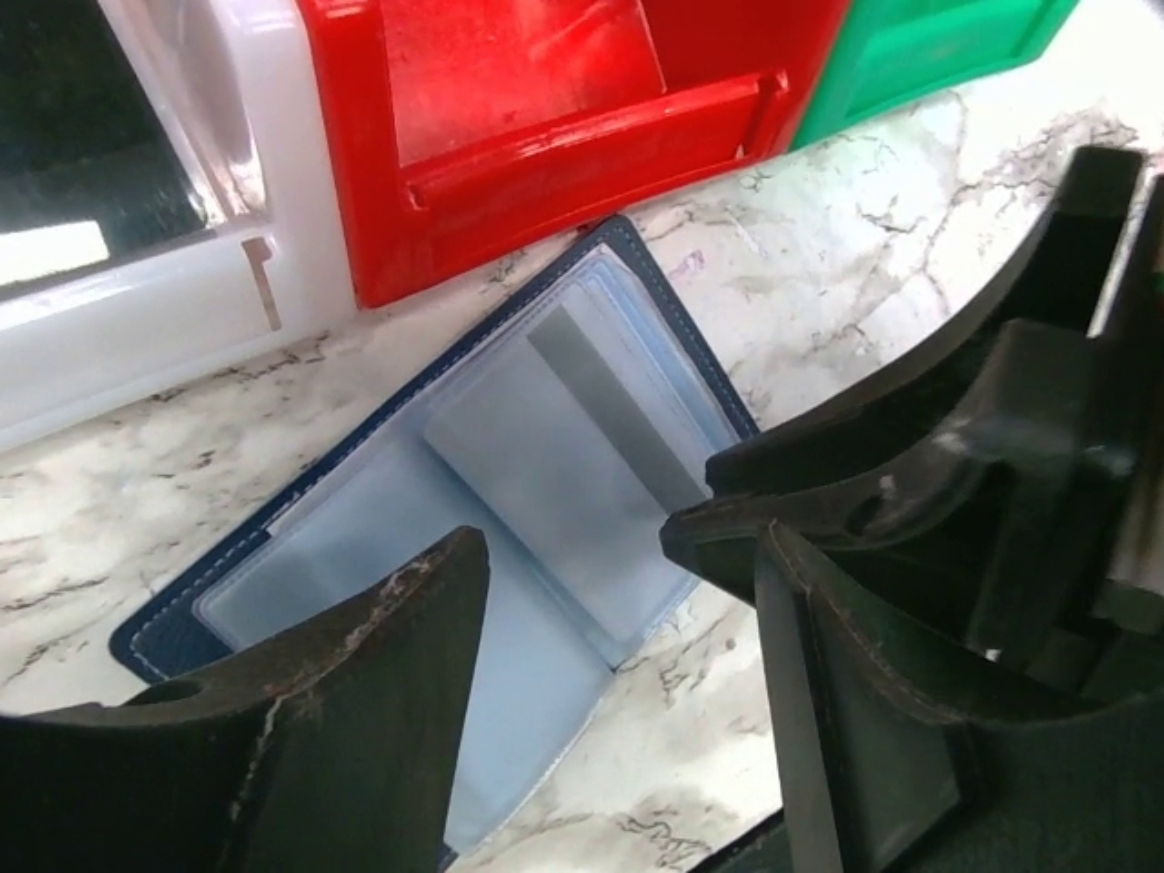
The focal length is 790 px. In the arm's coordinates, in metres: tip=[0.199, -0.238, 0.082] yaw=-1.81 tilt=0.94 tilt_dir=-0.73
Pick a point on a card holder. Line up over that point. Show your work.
Card holder: at (544, 441)
Spot straight below the gripper: (498, 502)
Offset right in the picture: about 0.013 m
Offset up in the picture: about 0.015 m
Picture right, in the arm's axes = (cos(yaw), sin(yaw)) = (cos(-1.81), sin(-1.81)) = (-0.237, -0.972)
Picture up, in the arm's axes = (-sin(yaw), cos(yaw)) = (0.972, -0.237)
Move = offset right * picture right + offset up * picture up = 0.013 * (-0.237, -0.972) + 0.015 * (0.972, -0.237) = (0.011, -0.016) m
New position = tip + move = (0.199, -0.238) + (0.011, -0.016) = (0.210, -0.254) m
Length of the move = sqrt(0.011^2 + (-0.016)^2) = 0.019 m
Lined up before the move (within 0.02 m)? 0.019 < 0.02, so yes
